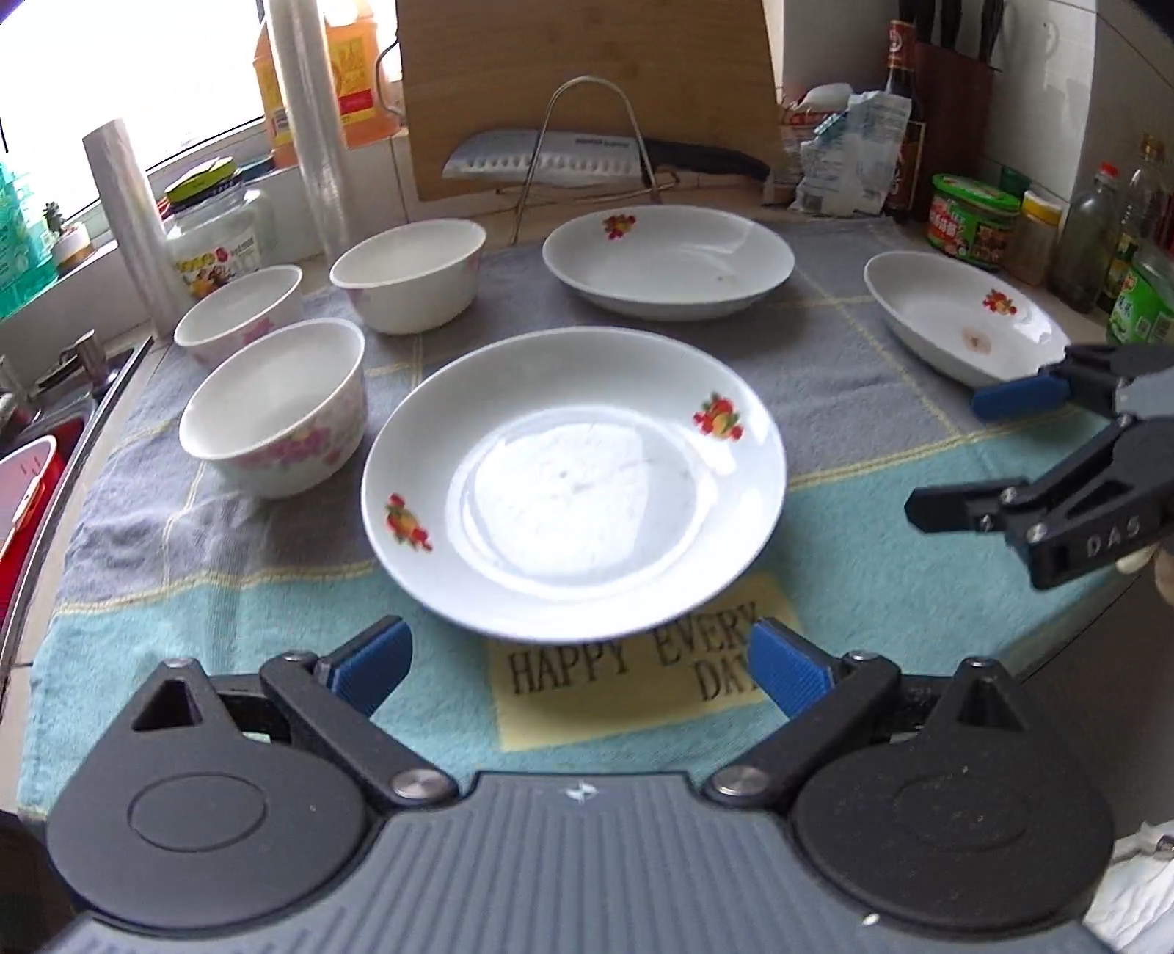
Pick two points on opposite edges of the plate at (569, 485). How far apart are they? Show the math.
Actual size ≈ 17.6 cm
Edge pixels: (362, 516), (783, 454)
Apparent size = √((783 - 362)² + (516 - 454)²) = 426 px
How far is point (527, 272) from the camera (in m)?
0.407
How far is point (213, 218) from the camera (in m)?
0.358
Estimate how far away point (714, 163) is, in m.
0.422
